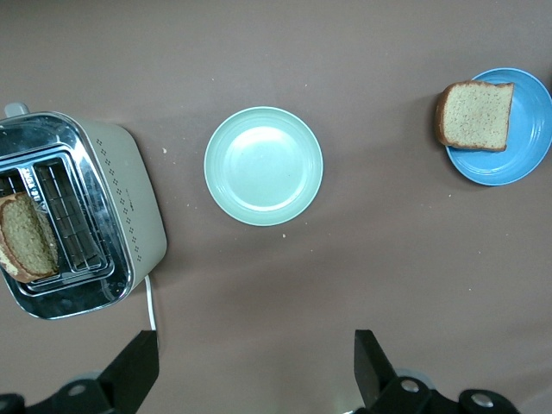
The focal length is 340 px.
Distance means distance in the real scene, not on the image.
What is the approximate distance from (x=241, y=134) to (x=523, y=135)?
0.50 metres

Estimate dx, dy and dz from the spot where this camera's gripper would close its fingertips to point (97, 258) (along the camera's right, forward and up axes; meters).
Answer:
(-0.217, 0.252, 0.003)

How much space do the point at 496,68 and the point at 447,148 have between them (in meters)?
0.17

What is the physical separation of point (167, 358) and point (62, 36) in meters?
0.58

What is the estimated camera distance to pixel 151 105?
557mm

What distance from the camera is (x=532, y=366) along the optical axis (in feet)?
2.24

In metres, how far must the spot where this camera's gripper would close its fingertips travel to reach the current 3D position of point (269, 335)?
0.50

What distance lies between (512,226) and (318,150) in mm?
405

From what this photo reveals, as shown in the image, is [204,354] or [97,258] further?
[204,354]

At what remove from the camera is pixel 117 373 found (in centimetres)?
11.4

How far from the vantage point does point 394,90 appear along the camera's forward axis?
0.57 m

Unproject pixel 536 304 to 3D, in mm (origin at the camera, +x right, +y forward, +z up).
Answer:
(513, 659, -185)

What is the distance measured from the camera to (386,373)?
0.376 feet

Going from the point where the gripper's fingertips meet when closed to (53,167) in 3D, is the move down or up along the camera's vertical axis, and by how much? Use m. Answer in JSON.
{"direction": "up", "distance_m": 0.116}

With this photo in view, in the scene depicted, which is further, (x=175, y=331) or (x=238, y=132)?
(x=175, y=331)

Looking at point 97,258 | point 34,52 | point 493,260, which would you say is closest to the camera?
point 97,258

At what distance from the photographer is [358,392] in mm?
669

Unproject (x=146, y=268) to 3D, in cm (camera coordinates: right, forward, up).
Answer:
(-19.1, 47.9, -8.3)

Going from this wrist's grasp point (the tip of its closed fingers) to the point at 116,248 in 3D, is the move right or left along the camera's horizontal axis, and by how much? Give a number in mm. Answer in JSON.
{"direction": "left", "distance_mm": 192}

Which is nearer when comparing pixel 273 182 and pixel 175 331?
pixel 273 182

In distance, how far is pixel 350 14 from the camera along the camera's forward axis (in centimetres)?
55.1

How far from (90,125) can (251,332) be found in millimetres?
442

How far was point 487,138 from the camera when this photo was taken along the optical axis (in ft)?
1.85

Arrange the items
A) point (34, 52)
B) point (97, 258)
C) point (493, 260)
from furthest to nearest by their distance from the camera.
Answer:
point (493, 260) > point (34, 52) > point (97, 258)

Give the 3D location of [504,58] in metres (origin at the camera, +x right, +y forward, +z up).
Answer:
(0.392, 0.576, 0.266)

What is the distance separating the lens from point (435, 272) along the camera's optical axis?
2.085ft

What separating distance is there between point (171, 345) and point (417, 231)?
510 mm
